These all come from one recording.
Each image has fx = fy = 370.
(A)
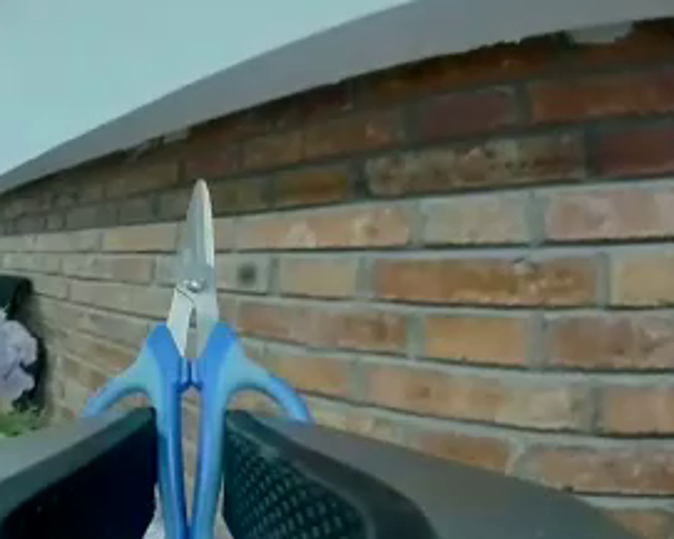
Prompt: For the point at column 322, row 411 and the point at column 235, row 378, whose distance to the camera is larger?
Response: point at column 322, row 411

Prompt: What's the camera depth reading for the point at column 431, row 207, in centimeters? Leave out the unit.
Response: 42.0

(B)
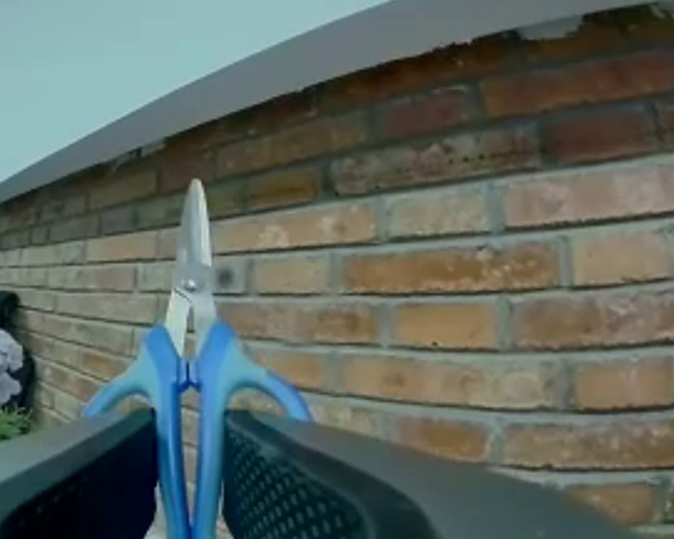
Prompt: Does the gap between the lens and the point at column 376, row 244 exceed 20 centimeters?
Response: Yes

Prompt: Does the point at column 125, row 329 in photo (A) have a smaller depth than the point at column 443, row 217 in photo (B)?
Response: No

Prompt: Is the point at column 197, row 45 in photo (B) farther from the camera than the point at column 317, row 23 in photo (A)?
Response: Yes

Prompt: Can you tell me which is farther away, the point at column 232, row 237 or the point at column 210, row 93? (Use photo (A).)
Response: point at column 232, row 237

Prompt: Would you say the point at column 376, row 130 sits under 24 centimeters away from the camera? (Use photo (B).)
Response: No

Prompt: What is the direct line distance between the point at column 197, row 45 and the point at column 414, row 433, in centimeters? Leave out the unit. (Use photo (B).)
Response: 50.4

